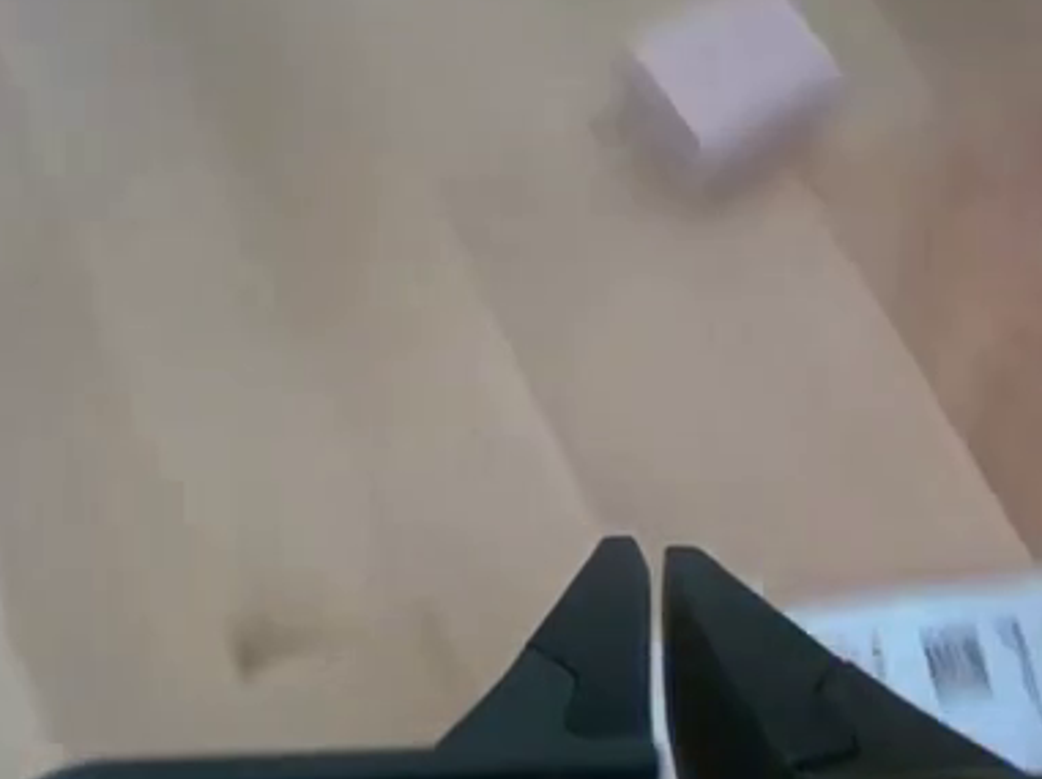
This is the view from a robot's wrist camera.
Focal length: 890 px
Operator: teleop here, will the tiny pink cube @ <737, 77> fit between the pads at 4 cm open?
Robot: no
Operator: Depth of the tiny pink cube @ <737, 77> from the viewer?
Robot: 22.5 cm
